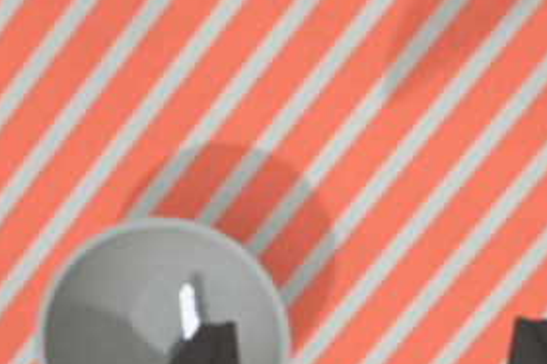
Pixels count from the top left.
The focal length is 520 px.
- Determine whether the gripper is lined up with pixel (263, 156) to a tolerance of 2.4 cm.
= nope
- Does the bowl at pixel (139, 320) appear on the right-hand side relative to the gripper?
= nope
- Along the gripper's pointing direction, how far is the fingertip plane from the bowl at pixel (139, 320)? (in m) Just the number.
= 0.08
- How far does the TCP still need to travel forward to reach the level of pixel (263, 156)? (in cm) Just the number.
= 11
